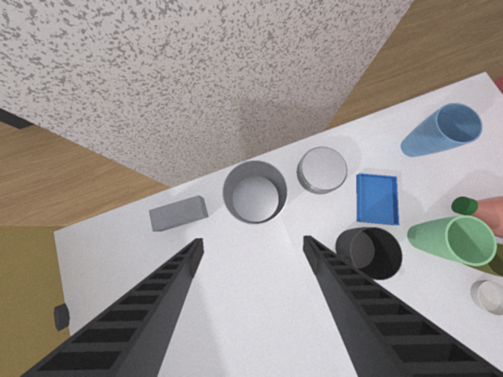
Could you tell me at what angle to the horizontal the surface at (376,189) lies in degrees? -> Roughly 0 degrees.
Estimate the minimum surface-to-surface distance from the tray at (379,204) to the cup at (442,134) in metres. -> Roughly 0.052 meters.
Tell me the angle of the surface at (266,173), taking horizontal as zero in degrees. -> Roughly 85 degrees.
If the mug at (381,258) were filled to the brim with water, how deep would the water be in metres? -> Roughly 0.060 meters.
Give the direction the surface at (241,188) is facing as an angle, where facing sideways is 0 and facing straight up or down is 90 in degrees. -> Roughly 89 degrees.
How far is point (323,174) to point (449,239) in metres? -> Roughly 0.228 meters.
